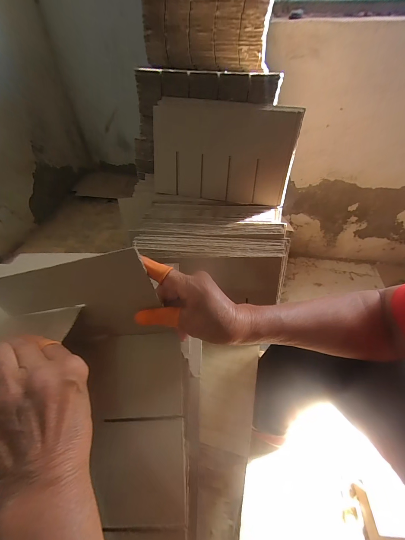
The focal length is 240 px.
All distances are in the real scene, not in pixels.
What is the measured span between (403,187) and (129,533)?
1.118 m

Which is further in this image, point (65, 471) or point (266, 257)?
point (266, 257)

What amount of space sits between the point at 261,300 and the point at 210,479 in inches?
10.92

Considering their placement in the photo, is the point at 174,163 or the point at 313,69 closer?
the point at 174,163

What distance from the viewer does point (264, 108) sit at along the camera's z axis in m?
0.440

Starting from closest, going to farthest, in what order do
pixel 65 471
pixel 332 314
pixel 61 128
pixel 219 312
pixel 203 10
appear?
pixel 65 471
pixel 219 312
pixel 332 314
pixel 203 10
pixel 61 128

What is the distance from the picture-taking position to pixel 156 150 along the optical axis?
51.5cm

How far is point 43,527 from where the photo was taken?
0.520ft

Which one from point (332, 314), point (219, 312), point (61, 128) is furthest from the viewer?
point (61, 128)

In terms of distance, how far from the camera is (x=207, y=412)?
15.82 inches

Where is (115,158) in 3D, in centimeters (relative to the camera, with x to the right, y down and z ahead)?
(-33.1, -42.9, 93.9)

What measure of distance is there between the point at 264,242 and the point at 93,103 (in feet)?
2.826

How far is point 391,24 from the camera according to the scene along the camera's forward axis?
58.3 centimetres

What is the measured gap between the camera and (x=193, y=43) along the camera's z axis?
554 mm

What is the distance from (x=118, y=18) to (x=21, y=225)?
0.668 metres

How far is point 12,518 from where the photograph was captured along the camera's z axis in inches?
6.33

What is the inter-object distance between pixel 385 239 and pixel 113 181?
110.5 centimetres

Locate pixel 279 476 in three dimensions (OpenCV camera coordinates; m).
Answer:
(0.229, 0.609, 0.718)

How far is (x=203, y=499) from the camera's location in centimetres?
32.7

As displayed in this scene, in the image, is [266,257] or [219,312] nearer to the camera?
[219,312]

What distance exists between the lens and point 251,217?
0.497 meters

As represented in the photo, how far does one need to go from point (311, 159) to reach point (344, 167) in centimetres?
12.0

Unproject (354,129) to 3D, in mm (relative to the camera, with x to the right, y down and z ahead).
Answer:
(474, -436, 745)
